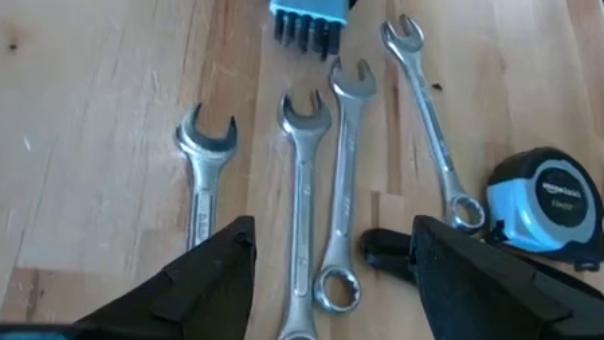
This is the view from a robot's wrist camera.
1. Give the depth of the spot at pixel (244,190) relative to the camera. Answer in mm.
206 mm
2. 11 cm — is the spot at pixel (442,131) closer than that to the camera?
no
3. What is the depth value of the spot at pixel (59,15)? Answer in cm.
19.8 cm
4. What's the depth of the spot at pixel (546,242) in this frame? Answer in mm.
231 mm
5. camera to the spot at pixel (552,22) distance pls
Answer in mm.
353 mm
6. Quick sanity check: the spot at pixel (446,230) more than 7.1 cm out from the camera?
yes
